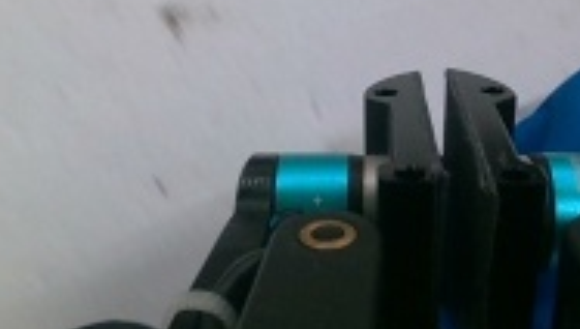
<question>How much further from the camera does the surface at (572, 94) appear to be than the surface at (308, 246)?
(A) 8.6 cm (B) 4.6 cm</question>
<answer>A</answer>
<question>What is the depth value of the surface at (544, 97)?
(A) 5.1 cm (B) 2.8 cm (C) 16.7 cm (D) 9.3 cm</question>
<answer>C</answer>
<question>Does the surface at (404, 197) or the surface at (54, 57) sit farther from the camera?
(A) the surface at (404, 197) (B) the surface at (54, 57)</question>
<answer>B</answer>
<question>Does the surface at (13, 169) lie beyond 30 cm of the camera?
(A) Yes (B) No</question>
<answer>B</answer>
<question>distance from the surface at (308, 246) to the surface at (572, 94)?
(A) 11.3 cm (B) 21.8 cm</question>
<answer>A</answer>
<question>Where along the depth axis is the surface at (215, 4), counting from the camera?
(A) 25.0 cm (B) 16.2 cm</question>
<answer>B</answer>
